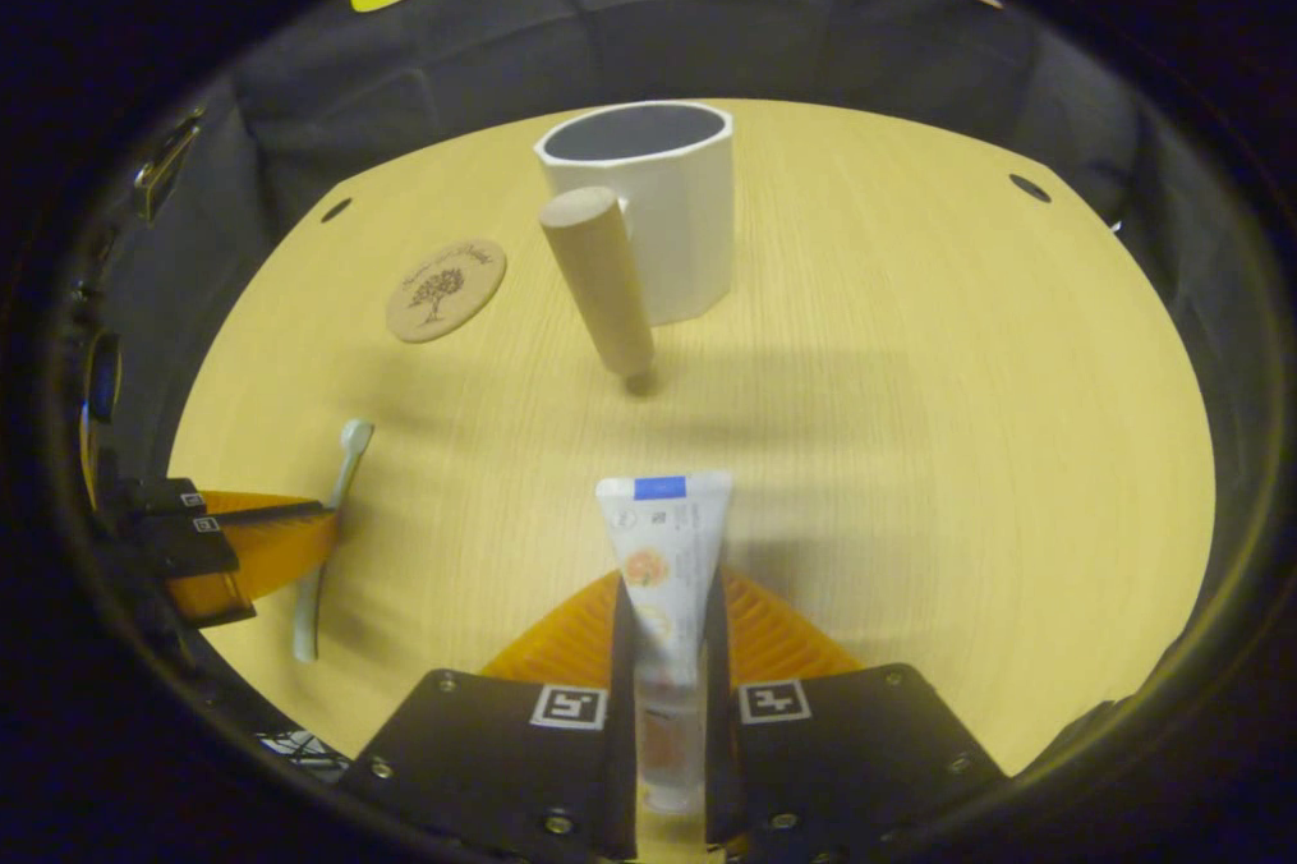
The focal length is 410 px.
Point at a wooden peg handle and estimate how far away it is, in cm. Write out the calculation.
Pixel: (601, 284)
Edge pixels: (573, 301), (638, 279)
Apparent span = sqrt((638 - 573)^2 + (301 - 279)^2) = 69 px
Physical span: about 1.9 cm
Depth = focal length * physical span / apparent span = 410 * 1.9 / 69 = 11.3 cm
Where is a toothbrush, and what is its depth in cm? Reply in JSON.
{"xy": [346, 476], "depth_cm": 16.5}
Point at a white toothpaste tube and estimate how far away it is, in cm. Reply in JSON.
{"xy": [665, 545], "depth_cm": 12.7}
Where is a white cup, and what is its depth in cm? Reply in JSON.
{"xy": [652, 225], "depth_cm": 12.8}
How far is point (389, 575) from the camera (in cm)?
14.3
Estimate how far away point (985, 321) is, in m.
0.168
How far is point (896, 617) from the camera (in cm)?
12.1
